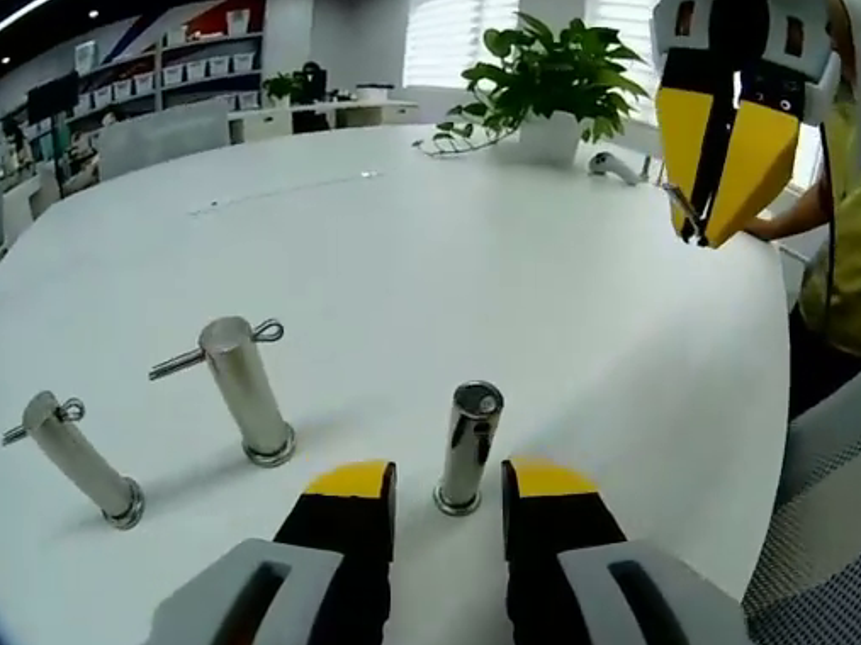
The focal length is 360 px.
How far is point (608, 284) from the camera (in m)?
0.288
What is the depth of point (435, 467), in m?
0.139
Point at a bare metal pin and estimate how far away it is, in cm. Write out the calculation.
Location: (469, 443)
Opposite edges: (446, 444), (490, 452)
Span in pixels = sqrt((490 - 446)^2 + (452 - 444)^2) = 45 px
True span: about 1.3 cm
Depth = focal length * true span / span in pixels = 360 * 1.3 / 45 = 10.4 cm
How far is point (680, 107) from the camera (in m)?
0.082
